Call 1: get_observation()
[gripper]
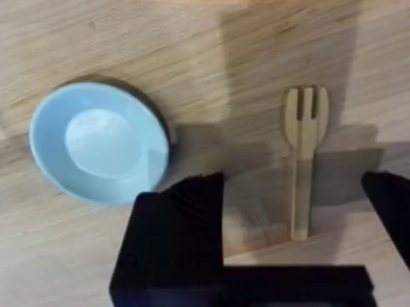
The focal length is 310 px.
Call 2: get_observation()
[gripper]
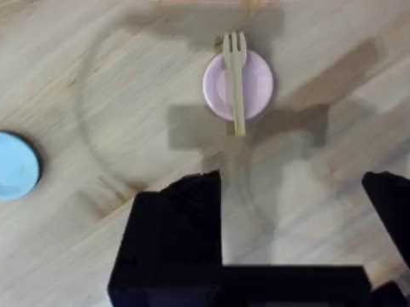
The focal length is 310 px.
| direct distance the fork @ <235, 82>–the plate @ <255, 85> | 2.6 centimeters |
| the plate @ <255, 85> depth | 35.1 centimeters |
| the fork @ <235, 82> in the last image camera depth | 34.0 centimeters |
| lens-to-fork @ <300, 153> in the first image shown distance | 19.4 centimeters |
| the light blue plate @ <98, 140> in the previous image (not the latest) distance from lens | 18.9 centimeters |
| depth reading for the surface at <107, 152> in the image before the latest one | 19.2 centimeters |
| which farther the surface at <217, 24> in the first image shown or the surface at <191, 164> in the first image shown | the surface at <191, 164> in the first image shown |
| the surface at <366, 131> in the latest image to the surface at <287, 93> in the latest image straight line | 11.5 centimeters |
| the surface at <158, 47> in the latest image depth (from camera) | 34.3 centimeters |
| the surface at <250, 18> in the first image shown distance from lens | 16.2 centimeters |
